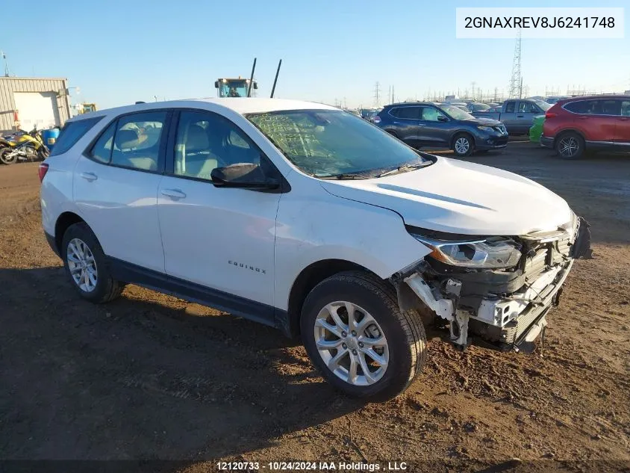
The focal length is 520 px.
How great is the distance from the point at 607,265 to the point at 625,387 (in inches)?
102

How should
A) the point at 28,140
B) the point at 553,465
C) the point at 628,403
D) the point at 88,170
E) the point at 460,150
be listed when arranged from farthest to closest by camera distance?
the point at 28,140, the point at 460,150, the point at 88,170, the point at 628,403, the point at 553,465

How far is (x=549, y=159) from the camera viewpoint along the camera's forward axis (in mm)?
14651

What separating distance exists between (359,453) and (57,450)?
1689 mm

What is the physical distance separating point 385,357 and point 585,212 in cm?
623

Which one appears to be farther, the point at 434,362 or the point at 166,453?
the point at 434,362

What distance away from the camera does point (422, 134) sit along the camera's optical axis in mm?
16607

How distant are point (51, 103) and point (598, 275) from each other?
33.3 m

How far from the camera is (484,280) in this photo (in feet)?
8.97

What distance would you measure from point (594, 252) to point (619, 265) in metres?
0.42

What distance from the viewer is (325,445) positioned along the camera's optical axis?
2.85 meters

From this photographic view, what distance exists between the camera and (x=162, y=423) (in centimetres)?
309

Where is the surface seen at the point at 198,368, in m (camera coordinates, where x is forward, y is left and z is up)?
(3.72, 0.84, -0.95)

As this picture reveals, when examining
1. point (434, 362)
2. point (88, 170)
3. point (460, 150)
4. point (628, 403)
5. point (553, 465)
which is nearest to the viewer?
point (553, 465)

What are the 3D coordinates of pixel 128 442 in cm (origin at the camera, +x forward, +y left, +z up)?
(292, 106, -117)

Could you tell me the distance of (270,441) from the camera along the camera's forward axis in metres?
2.90

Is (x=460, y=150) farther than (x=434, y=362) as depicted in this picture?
Yes

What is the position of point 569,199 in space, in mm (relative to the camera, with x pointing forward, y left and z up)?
(8856, -4383, 642)

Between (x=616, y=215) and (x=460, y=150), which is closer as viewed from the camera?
(x=616, y=215)

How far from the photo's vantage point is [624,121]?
1317 cm

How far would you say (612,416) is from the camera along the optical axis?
2979 millimetres

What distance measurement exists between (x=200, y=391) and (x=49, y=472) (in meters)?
0.97

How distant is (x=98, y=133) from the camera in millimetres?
4767
